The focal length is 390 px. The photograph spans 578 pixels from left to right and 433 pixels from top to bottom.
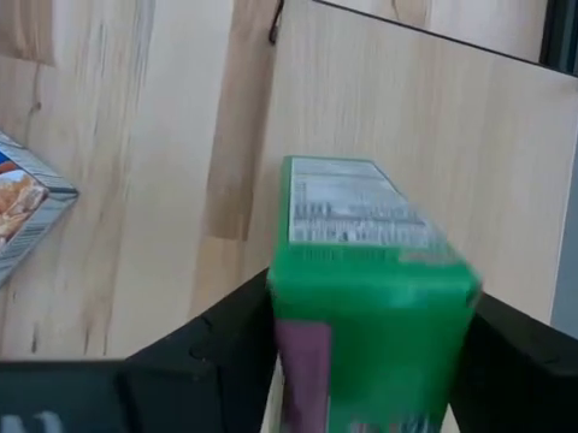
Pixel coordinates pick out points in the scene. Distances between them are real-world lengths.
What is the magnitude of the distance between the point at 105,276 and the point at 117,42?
13.5cm

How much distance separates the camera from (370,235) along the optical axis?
0.083 meters

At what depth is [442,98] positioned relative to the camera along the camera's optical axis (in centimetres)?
21.9

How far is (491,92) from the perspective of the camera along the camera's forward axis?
0.737ft

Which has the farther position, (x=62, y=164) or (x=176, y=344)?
(x=62, y=164)

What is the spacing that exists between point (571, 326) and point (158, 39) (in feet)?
5.043

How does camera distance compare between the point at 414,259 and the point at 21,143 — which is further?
the point at 21,143

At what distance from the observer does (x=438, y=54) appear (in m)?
0.218

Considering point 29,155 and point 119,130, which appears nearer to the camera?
point 29,155

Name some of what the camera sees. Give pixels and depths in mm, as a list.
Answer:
- green cereal box (366, 300): 69 mm

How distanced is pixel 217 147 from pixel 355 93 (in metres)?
0.090

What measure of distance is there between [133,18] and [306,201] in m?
0.194

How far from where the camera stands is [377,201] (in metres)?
0.106

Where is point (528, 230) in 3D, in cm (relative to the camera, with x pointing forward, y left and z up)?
(23.3, -15.0, -0.9)

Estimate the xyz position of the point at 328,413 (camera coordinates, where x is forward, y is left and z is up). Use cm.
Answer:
(7.9, -0.8, -4.1)

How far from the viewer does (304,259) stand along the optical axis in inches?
2.87

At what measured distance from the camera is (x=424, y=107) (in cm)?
21.8

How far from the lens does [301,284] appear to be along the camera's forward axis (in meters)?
0.069
